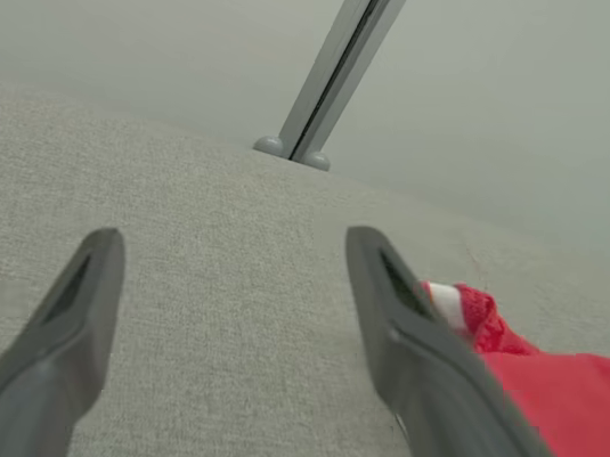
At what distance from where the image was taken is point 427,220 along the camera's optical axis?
41.6 centimetres

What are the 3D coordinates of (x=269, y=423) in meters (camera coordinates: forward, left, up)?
(0.202, 0.013, -0.069)

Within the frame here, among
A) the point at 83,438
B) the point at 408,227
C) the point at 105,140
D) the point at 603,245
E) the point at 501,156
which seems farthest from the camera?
the point at 603,245

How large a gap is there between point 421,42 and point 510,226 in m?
0.36

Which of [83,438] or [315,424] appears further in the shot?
[315,424]

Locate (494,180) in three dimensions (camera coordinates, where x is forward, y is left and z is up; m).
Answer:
(0.858, -0.276, 0.071)

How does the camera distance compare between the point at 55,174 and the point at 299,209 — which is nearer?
the point at 55,174

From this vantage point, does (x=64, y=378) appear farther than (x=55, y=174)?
No

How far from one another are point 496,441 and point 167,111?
677 mm

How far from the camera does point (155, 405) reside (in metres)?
0.19

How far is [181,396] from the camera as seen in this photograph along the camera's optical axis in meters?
0.19

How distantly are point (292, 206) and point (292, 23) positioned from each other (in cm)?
39.1

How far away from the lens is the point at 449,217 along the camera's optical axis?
0.45 metres

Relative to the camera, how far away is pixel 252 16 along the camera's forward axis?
64.2 cm

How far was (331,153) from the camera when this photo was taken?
0.78 metres

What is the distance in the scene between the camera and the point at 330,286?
286 millimetres

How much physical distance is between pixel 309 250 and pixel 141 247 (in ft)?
0.32

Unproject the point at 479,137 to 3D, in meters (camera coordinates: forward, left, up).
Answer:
(0.806, -0.241, 0.127)

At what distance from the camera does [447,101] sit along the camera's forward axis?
2.498 feet

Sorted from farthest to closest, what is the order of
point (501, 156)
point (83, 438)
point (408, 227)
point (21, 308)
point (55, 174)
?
point (501, 156), point (408, 227), point (55, 174), point (21, 308), point (83, 438)

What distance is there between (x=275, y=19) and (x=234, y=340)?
51.4cm

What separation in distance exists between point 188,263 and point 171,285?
0.02m

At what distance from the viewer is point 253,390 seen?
0.688ft
